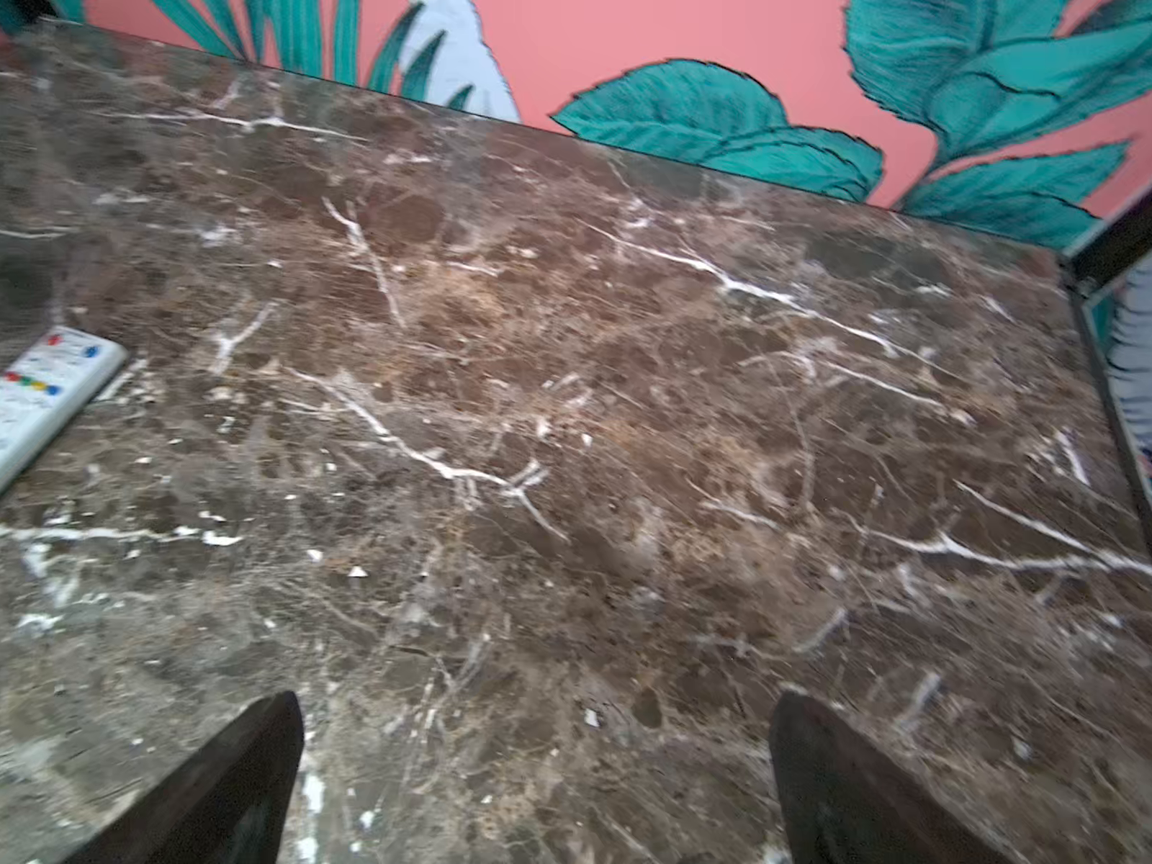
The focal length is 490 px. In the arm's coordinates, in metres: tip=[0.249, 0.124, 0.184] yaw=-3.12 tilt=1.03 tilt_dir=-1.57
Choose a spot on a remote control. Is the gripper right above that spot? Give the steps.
Remote control: at (45, 388)
Spot straight below the gripper: (517, 757)
Offset right in the image ~ -0.307 m
Offset up in the image ~ 0.194 m
Image right, in the arm's axes = (cos(yaw), sin(yaw)) = (cos(-3.12), sin(-3.12)) = (-1.000, -0.022)
Image up, in the arm's axes = (-sin(yaw), cos(yaw)) = (0.022, -1.000)
Move = offset right * image right + offset up * image up = -0.307 * (-1.000, -0.022) + 0.194 * (0.022, -1.000) = (0.311, -0.187) m
New position = tip + move = (0.249, 0.124) + (0.311, -0.187) = (0.560, -0.063) m
Length of the move = sqrt(0.311**2 + (-0.187)**2) = 0.363 m
Lined up (within 0.02 m)? 0.363 >= 0.02, so no
